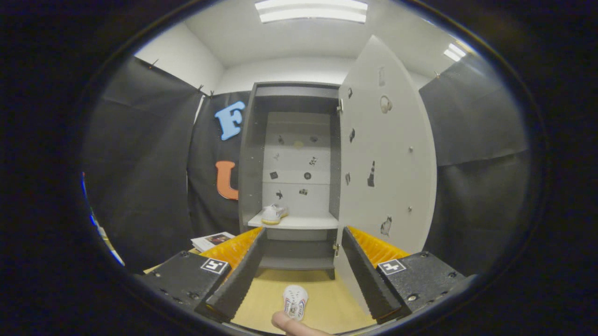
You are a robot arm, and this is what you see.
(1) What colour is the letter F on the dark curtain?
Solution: Light blue
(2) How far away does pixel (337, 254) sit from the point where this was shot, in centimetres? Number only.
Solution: 46.9
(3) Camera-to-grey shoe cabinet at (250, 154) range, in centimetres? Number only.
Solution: 56.0
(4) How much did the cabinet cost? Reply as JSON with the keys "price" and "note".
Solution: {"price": null, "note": "The photo does not show what the cabinet cost."}
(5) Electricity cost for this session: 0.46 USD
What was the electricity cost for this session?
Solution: The electricity cost was 0.46 USD.
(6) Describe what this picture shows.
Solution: A wide-angle view from a gripper shows an open cabinet with a shoe on its shelf, dark curtains on both sides, and a hand near another pale shoe at the bottom.
